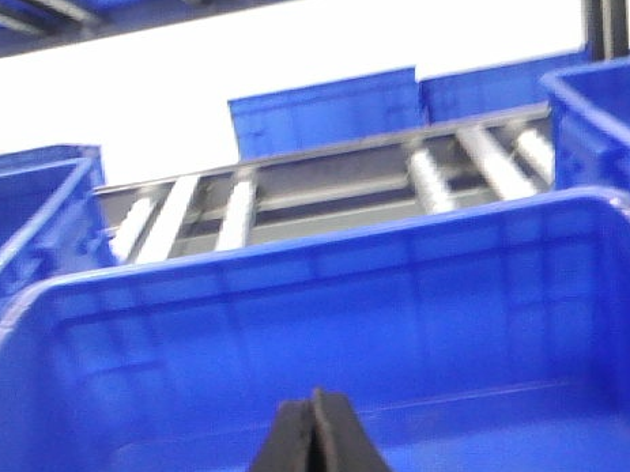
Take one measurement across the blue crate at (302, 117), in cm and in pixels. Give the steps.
Actual size ≈ 42.0 cm
Edges: (236, 130), (418, 97)
Size in pixels = √((418 - 236)² + (130 - 97)²) = 185 px
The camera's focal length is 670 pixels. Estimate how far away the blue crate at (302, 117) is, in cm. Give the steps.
Distance = focal length × actual size / size in pixels = 670 × 42.0 / 185 = 152.1 cm
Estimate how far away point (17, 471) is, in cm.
42.4
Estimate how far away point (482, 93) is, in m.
1.85
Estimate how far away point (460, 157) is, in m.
1.15
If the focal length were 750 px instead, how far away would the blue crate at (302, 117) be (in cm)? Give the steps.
Distance = focal length × actual size / size in pixels = 750 × 42.0 / 185 = 170.3 cm
